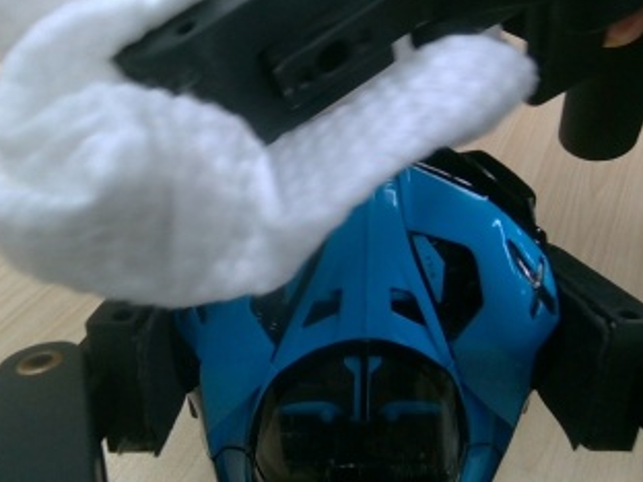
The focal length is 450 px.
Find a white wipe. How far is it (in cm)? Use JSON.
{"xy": [122, 188], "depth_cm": 5.8}
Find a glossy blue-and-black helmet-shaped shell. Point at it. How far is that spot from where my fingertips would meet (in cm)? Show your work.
Where the fingertips would meet: pixel (347, 264), depth ≈ 11.4 cm
Glossy blue-and-black helmet-shaped shell: pixel (367, 363), depth ≈ 6.9 cm
Forward = object depth − fingertip depth = 6.9 − 11.4 = -4.5 cm
Right of the fingertips ≈ -0.1 cm
Down from the fingertips ≈ 1.2 cm
Total distance = √(forward² + right² + down²) = √((-4.5)² + (-0.1)² + 1.2²) = 4.7 cm
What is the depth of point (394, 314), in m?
0.07
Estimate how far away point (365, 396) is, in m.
0.07
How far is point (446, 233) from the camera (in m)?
0.07
